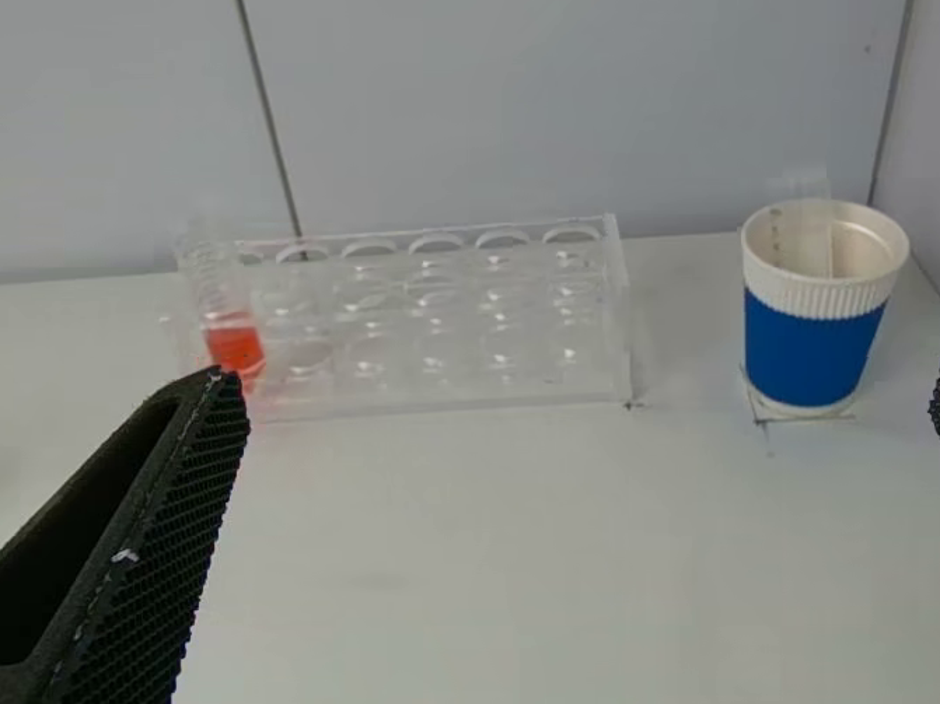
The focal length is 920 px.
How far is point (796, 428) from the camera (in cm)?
46.8
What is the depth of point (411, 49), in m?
0.55
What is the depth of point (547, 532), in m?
0.43
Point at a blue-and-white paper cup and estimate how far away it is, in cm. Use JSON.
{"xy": [814, 305], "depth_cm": 41.8}
